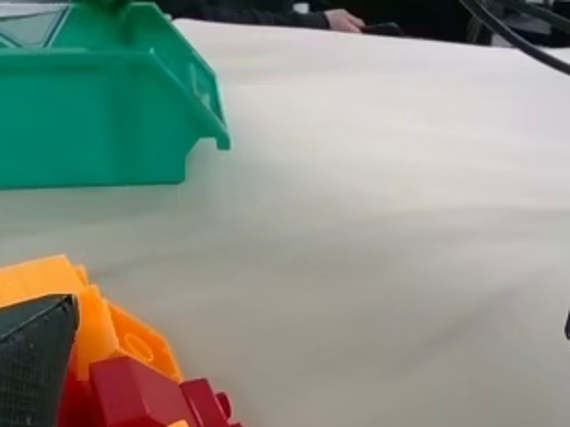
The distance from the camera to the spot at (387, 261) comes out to 13.3 in.
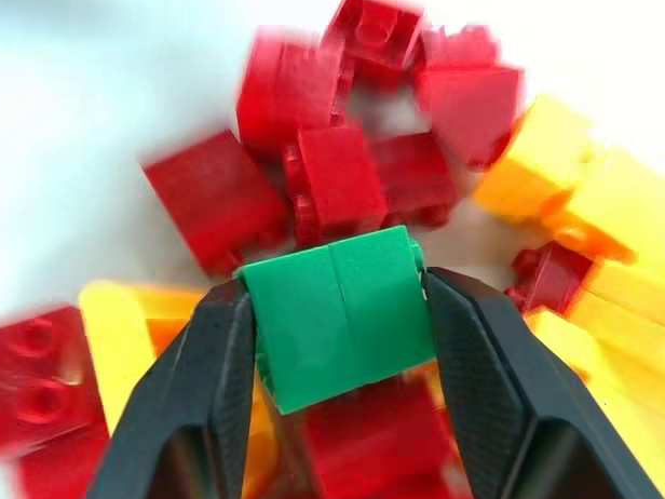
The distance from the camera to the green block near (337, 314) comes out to 3.6 in.
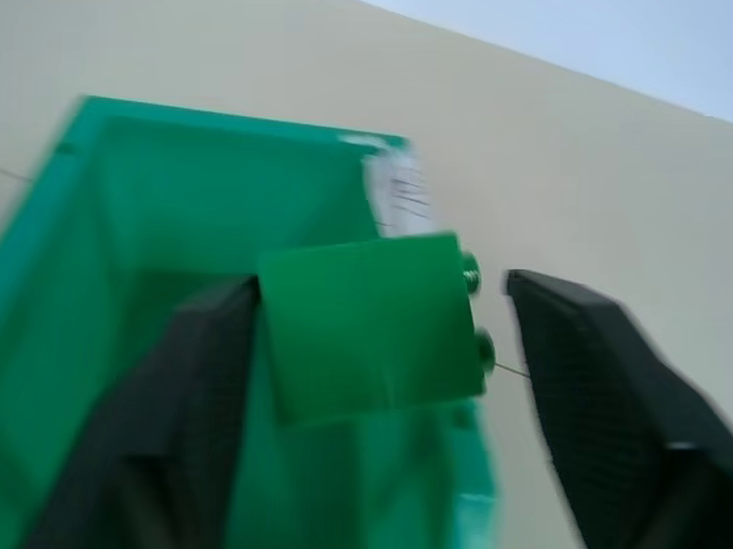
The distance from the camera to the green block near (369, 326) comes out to 3.7 in.
